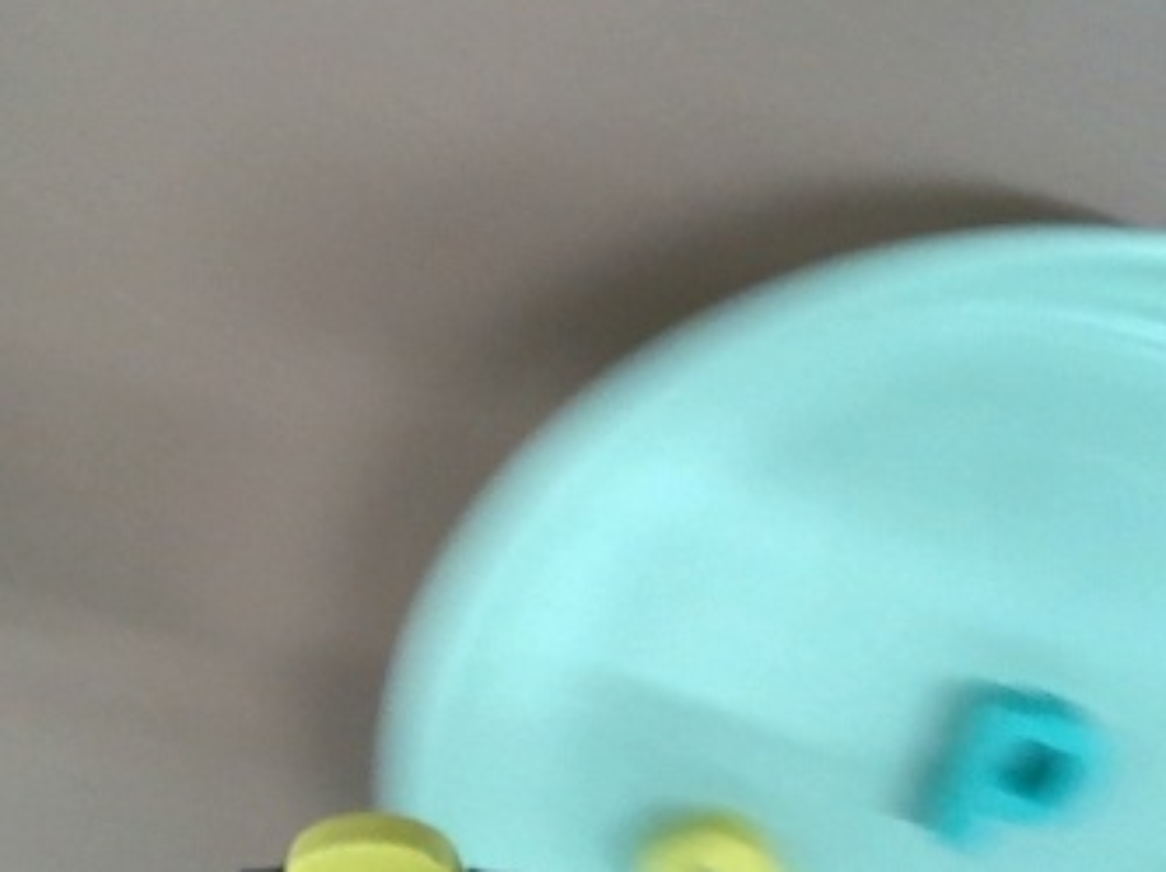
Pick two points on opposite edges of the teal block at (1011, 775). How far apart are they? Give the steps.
Physical size: about 2.4 cm
Edge pixels: (952, 747), (1072, 804)
Apparent size = sqrt((1072 - 952)^2 + (804 - 747)^2) = 133 px
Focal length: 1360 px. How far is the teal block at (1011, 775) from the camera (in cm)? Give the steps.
Depth = focal length * physical size / apparent size = 1360 * 2.4 / 133 = 24.5 cm
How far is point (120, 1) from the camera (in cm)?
20.6
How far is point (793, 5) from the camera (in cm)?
20.1
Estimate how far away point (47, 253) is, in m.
0.222
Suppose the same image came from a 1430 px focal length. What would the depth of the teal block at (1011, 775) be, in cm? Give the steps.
Depth = focal length * physical size / apparent size = 1430 * 2.4 / 133 = 25.8 cm
